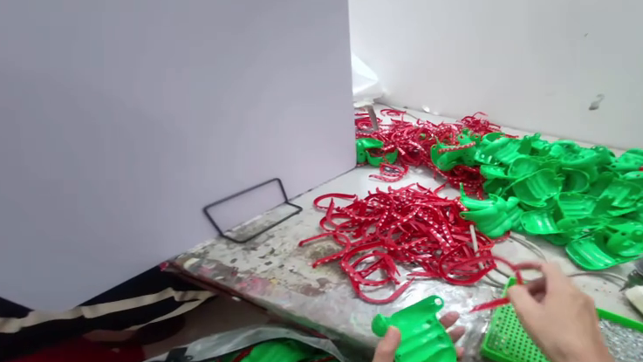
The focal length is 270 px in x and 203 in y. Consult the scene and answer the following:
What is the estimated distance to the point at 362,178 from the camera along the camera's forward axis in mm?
728

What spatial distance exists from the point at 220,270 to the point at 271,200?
0.636ft

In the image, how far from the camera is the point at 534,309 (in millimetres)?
186

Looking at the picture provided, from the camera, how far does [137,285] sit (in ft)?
2.22

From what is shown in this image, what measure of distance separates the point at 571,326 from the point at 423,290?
23.3 centimetres

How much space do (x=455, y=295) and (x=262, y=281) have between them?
301 mm

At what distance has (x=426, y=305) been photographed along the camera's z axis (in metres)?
0.30

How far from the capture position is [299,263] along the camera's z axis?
478 millimetres

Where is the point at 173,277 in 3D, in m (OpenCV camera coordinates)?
(-0.292, 0.272, 0.677)

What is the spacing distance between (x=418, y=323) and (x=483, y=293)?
14.8 centimetres

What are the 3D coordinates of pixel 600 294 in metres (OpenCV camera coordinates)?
(0.449, 0.245, 0.306)

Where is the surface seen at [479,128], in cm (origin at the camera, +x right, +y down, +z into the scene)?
(61.6, -29.4, 101.4)

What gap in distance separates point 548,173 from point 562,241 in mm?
207

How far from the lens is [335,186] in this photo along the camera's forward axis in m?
0.70

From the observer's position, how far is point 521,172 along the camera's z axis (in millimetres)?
534

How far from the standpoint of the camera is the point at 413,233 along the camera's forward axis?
1.522 ft

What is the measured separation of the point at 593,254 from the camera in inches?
14.11

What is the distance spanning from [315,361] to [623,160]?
103.5cm
